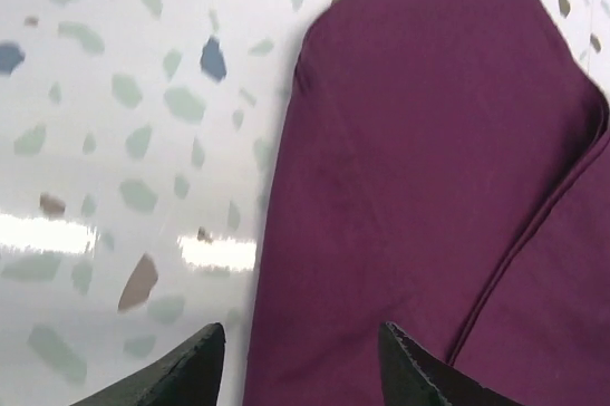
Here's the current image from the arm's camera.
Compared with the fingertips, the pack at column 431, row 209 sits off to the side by 71 millimeters right.
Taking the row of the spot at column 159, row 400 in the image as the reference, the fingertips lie above it.
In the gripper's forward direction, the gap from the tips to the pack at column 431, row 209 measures 111 millimeters.
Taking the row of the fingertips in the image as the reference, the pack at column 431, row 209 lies above it.
